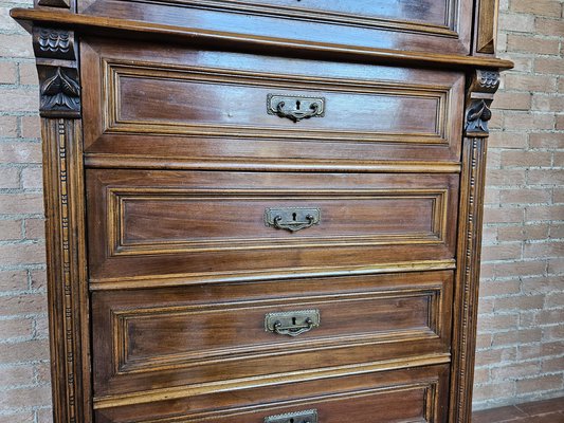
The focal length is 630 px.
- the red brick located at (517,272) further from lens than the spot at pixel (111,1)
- Yes.
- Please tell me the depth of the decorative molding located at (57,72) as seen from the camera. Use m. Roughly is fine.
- About 1.2 metres.
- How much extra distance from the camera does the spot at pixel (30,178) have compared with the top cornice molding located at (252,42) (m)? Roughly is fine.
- About 0.5 metres.
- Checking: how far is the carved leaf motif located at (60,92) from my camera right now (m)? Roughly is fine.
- About 1.2 metres.
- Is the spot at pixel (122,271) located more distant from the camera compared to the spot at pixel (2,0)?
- No.
